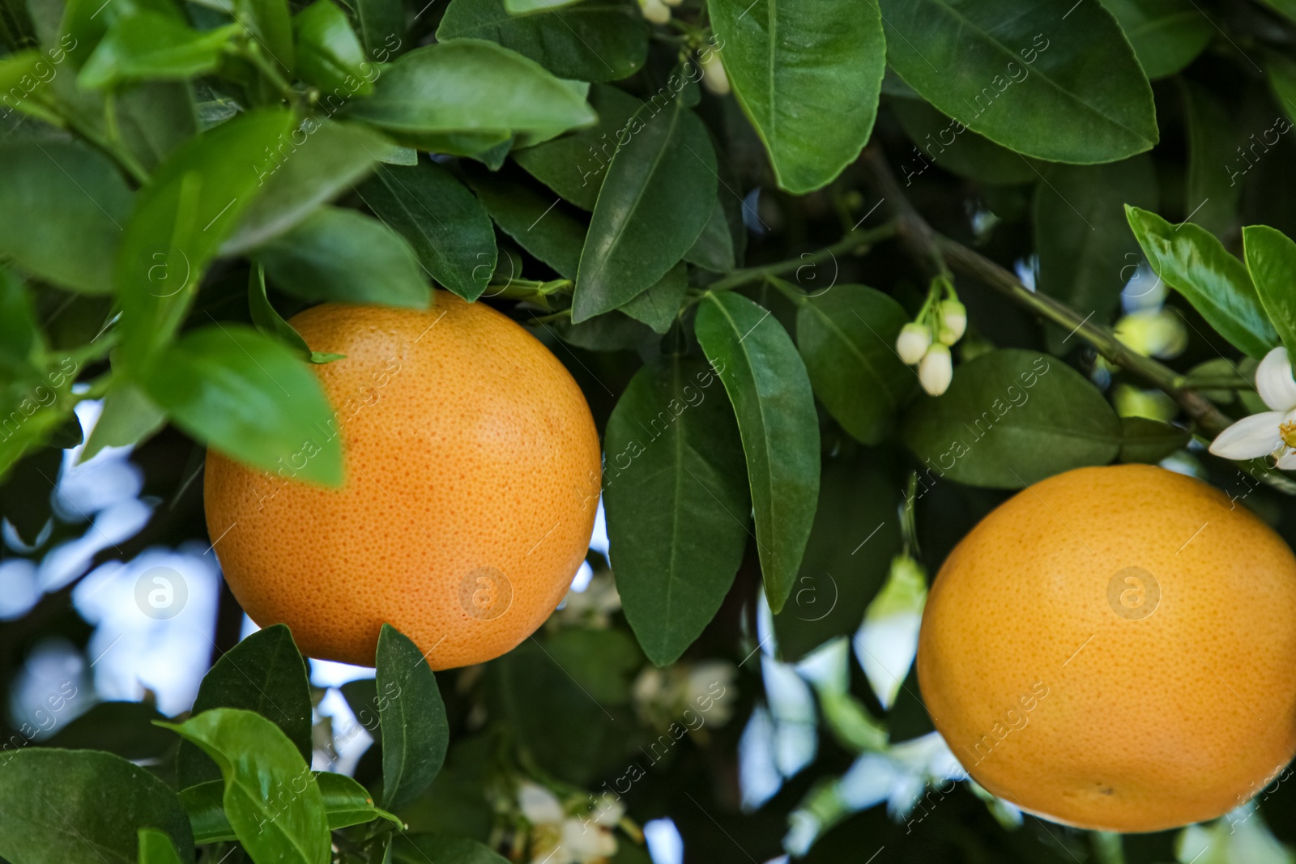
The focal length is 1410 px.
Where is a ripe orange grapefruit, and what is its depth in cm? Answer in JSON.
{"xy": [418, 488], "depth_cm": 36.0}
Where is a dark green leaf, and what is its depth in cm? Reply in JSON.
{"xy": [769, 429], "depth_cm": 40.0}
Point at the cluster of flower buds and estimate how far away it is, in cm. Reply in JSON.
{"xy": [933, 337], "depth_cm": 45.2}
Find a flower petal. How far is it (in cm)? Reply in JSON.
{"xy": [1250, 436], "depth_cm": 40.3}
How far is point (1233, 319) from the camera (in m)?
0.40
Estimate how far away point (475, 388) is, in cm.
36.8
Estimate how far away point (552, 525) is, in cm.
38.4
